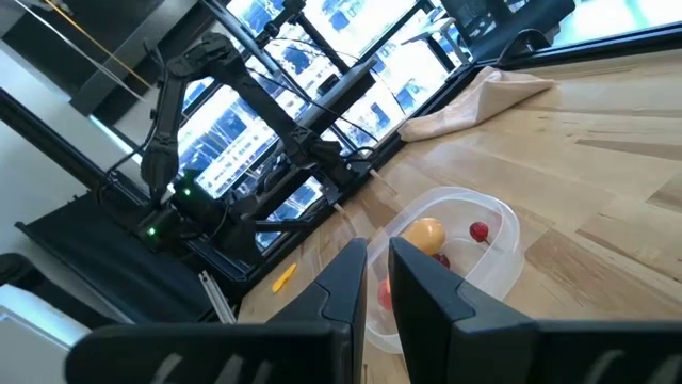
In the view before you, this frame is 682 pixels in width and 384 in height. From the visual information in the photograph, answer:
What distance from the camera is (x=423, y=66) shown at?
3445mm

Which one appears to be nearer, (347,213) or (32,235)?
(347,213)

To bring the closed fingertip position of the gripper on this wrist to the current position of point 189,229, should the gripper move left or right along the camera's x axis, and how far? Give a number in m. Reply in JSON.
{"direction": "left", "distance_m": 0.280}

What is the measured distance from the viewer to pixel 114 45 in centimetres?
282.2

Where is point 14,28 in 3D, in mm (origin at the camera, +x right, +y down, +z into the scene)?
(-2615, -1291, 2679)

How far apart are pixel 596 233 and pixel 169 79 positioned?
0.651 meters

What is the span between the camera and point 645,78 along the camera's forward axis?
14.93 inches

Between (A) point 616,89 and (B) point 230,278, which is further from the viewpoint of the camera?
(B) point 230,278

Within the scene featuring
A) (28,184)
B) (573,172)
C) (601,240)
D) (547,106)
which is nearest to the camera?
(601,240)

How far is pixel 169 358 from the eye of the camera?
0.035 meters

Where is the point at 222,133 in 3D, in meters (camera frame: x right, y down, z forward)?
(-1.179, -0.556, 3.235)

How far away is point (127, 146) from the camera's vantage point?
117.78 inches

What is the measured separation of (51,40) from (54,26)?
4.41 inches

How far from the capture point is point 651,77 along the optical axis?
37.4 cm

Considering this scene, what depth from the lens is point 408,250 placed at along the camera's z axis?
93 millimetres

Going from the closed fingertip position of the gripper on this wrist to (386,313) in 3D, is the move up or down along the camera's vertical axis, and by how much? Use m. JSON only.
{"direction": "down", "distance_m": 0.119}

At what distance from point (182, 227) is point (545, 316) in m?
0.529

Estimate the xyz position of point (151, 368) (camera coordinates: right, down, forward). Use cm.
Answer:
(-2.0, 1.8, 3.5)

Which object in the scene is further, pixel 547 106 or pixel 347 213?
pixel 347 213

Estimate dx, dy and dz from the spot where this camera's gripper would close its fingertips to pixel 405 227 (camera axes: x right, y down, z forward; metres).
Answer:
(0.060, 0.024, 0.303)

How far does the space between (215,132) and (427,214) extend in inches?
124.85

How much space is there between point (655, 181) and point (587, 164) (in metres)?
0.071

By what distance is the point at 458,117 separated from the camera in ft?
2.092

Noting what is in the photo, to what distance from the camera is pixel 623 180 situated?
0.979 ft

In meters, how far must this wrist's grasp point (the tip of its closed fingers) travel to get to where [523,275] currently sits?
0.244

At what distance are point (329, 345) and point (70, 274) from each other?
295.5 centimetres

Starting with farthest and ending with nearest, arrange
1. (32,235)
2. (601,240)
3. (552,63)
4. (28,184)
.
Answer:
(28,184) > (32,235) > (552,63) > (601,240)
